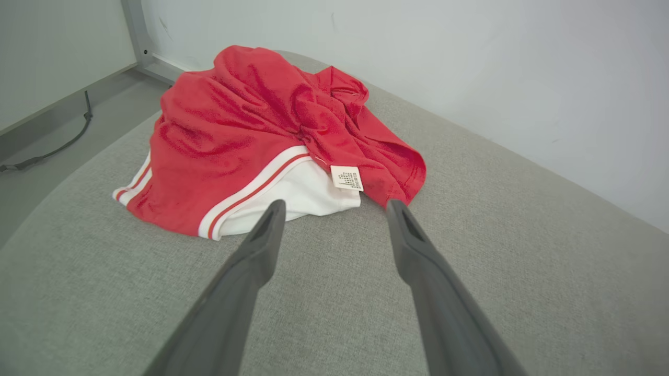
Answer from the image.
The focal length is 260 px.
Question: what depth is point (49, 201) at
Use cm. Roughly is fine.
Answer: Estimated at 20 cm.

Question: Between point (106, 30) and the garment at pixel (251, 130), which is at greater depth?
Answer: Point (106, 30) is farther.

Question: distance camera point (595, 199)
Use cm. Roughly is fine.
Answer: Close to 42 cm.

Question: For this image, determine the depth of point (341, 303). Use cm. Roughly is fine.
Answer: 20 cm, roughly.

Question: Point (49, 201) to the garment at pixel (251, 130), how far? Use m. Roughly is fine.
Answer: Straight line: 0.18 m.

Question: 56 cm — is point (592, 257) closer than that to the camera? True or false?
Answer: True

